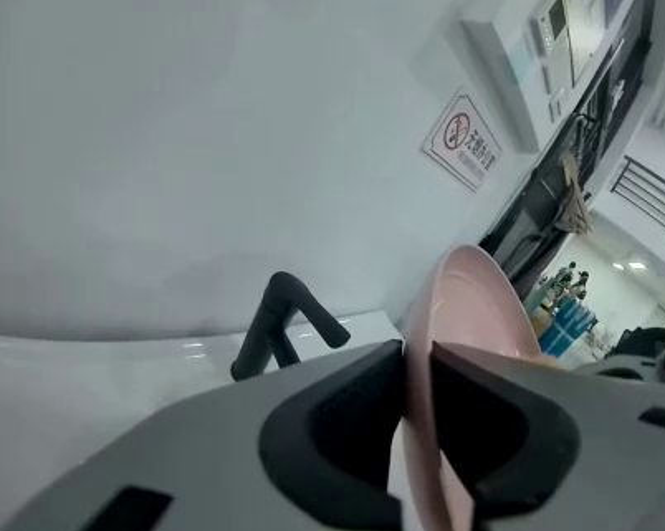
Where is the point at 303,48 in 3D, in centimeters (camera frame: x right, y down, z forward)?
(-3.8, -19.3, 18.2)

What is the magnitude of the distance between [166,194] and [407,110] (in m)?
0.294

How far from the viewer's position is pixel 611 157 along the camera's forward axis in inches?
84.40

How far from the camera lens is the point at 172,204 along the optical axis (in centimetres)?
23.5

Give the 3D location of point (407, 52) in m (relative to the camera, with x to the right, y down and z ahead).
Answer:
(0.074, -0.246, 0.215)

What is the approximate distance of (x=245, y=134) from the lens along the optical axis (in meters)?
0.222

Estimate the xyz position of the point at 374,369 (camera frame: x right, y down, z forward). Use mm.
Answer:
(15, 40, 93)

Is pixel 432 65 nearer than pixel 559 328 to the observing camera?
Yes

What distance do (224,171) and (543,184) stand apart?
96.5cm

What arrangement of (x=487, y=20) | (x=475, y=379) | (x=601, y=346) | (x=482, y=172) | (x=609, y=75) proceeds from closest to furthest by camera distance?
(x=475, y=379)
(x=487, y=20)
(x=482, y=172)
(x=609, y=75)
(x=601, y=346)

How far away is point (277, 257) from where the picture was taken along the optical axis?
35.3 centimetres

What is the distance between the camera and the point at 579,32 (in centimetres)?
19.5

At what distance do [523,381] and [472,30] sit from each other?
1.272ft

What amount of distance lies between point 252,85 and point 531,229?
3.163 ft

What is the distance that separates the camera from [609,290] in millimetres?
3223

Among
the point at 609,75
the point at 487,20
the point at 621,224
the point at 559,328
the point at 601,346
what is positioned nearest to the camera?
the point at 487,20

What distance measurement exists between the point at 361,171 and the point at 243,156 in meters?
0.152

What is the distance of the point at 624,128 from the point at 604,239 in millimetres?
2382

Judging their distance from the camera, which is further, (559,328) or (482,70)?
(559,328)

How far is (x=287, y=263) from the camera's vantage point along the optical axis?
370 millimetres

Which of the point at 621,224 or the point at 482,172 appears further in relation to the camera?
the point at 621,224

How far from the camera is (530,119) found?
0.326 m

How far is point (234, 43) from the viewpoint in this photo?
0.159 metres
